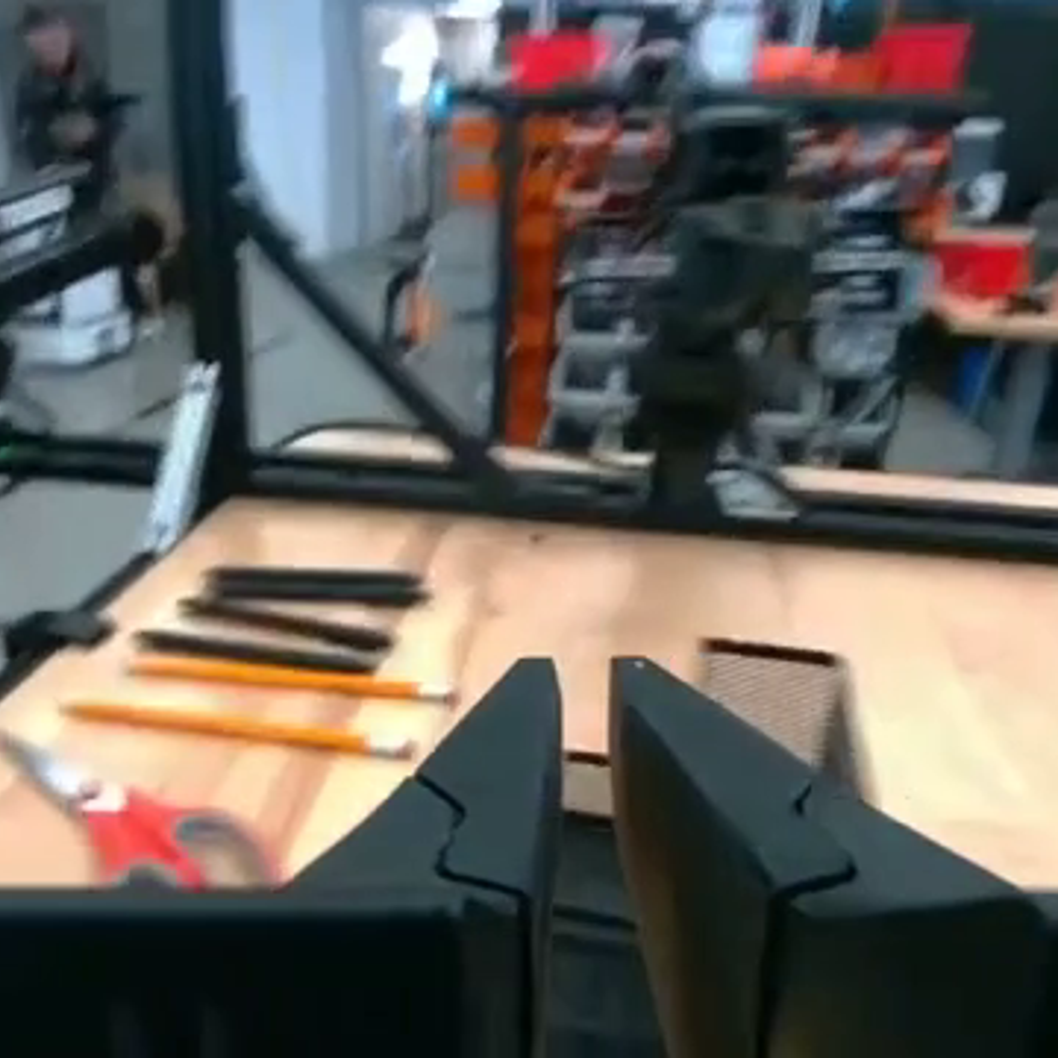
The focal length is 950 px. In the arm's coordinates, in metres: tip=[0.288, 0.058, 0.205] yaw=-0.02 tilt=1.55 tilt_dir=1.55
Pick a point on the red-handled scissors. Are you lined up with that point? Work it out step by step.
Red-handled scissors: at (177, 847)
Where the gripper would land if it went straight down: below the image
Error right in the image ~ -0.131 m
Error up in the image ~ 0.207 m
Image right, in the arm's axes = (cos(yaw), sin(yaw)) = (cos(-0.02), sin(-0.02)) = (1.000, -0.020)
Image up, in the arm's axes = (-sin(yaw), cos(yaw)) = (0.020, 1.000)
Move = error right * image right + error up * image up = -0.131 * (1.000, -0.020) + 0.207 * (0.020, 1.000) = (-0.127, 0.210) m
Target = tip + move = (0.288, 0.058) + (-0.127, 0.210) = (0.161, 0.268) m
Length of the move = sqrt((-0.127)**2 + 0.210**2) = 0.245 m
Lined up (within 0.02 m)? 0.245 >= 0.02, so no
